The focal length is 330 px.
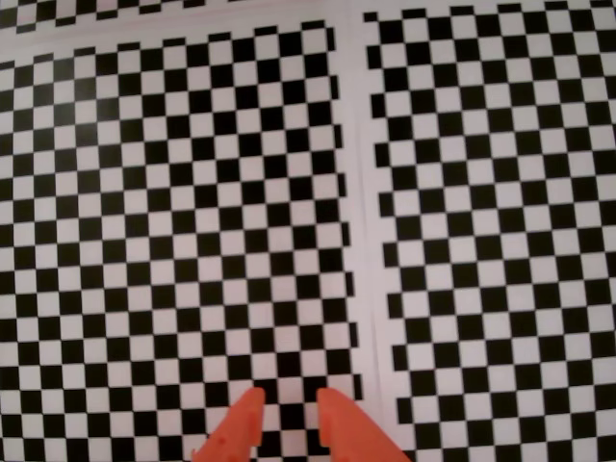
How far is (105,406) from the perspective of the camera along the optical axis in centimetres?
8.9

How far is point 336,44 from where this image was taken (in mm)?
88

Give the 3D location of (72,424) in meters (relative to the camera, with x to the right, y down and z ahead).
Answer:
(-0.063, 0.051, 0.089)

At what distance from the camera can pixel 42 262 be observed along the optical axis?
0.090m

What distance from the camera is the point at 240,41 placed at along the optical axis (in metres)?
0.089

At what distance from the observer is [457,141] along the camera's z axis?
0.087 metres

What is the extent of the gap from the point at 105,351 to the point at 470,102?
116 millimetres

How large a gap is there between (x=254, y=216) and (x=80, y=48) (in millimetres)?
66

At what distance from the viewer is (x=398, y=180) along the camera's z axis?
0.286 ft

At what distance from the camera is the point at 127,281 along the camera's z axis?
0.294 feet

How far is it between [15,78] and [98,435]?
10.0 centimetres

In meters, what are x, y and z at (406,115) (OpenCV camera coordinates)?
(0.026, -0.031, 0.087)

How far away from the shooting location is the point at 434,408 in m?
0.085

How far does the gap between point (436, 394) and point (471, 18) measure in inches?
3.86

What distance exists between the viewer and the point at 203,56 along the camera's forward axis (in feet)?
0.294

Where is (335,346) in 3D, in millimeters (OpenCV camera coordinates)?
(8, 29, 88)

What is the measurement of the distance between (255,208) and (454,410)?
73mm

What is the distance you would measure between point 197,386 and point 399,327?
55 millimetres
